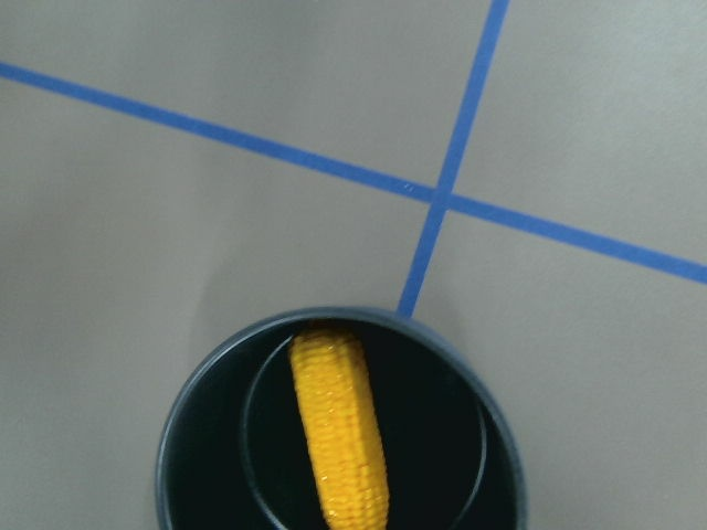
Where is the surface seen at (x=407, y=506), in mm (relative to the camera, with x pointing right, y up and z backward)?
(32, -145, -305)

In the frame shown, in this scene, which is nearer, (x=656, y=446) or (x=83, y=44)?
(x=656, y=446)

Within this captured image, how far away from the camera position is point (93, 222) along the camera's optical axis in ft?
1.13

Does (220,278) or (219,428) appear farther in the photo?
(220,278)

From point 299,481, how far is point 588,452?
173mm

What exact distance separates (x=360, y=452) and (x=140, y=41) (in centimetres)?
29.8

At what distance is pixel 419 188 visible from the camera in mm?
312

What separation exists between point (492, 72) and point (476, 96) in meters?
0.02

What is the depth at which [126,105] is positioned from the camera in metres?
0.34

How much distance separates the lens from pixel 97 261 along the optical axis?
345mm

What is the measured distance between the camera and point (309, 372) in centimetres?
27.9

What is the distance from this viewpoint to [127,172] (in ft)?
1.12

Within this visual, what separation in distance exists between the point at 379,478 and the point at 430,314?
0.10 metres

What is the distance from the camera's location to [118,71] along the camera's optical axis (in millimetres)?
343

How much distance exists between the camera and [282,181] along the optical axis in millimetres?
325

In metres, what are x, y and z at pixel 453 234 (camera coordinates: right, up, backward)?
(0.060, 0.017, -0.308)

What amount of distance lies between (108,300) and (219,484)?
0.14 m

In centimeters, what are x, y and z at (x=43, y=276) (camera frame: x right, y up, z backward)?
(-21.4, -0.9, -35.1)

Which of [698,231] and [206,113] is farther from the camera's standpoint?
[206,113]

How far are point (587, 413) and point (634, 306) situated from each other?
6.8cm

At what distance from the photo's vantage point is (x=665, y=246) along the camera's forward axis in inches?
11.41
